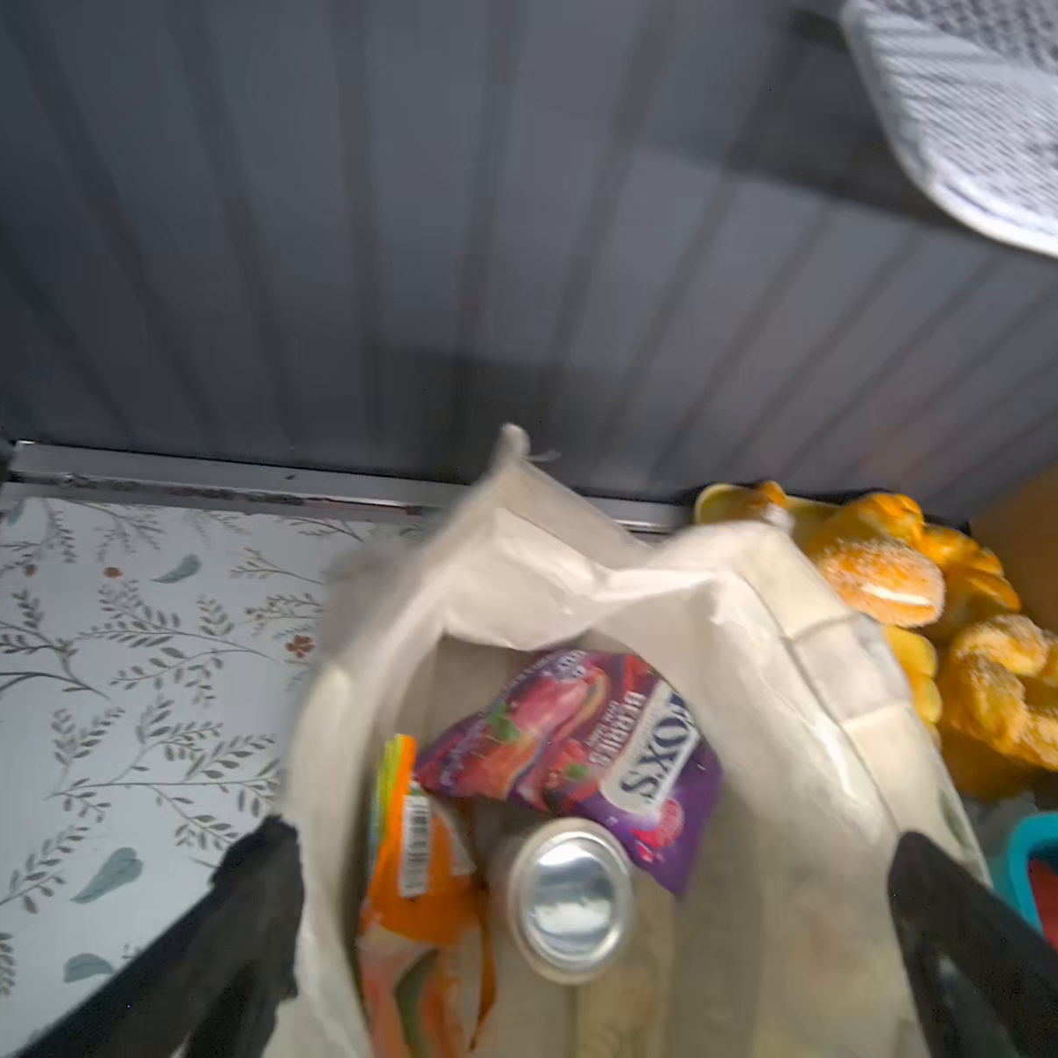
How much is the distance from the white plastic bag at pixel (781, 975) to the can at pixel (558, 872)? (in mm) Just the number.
114
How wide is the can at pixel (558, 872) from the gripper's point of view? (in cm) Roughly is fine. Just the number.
5
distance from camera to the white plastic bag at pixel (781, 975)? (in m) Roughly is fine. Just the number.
0.27
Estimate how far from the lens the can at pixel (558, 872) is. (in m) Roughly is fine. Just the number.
0.25
